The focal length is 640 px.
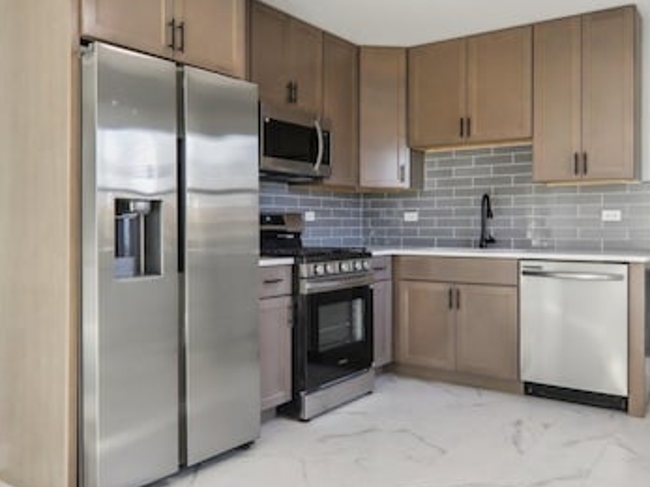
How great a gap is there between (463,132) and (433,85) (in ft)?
1.36

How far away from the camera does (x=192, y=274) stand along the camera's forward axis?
2675 millimetres

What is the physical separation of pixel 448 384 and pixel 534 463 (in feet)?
4.53

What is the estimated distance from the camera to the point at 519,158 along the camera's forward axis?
15.1 ft

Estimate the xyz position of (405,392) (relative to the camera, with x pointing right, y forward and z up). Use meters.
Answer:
(0.50, 4.04, -0.93)

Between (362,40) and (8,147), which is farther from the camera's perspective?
(362,40)

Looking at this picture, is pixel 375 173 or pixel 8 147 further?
pixel 375 173

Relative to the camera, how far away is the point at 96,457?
2336 mm

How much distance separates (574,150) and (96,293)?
3017 millimetres

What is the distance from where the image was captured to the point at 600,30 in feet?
12.8

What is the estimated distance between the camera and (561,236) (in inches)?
176

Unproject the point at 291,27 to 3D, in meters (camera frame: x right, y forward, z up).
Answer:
(-0.21, 3.91, 1.33)

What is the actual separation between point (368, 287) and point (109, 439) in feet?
6.46

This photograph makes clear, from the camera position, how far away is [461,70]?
173 inches

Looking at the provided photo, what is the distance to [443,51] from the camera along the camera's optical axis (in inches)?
176

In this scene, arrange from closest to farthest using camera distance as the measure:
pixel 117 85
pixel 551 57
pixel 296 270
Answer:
pixel 117 85, pixel 296 270, pixel 551 57

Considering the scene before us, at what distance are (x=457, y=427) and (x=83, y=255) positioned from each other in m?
2.06

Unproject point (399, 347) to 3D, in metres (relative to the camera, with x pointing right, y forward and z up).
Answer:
(0.50, 4.37, -0.70)

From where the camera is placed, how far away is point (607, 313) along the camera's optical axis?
3.62 meters

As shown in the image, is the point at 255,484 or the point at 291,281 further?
the point at 291,281

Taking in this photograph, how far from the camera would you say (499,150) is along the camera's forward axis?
4.67m

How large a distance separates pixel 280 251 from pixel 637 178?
2.21 m

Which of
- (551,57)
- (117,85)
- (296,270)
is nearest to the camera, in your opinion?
(117,85)
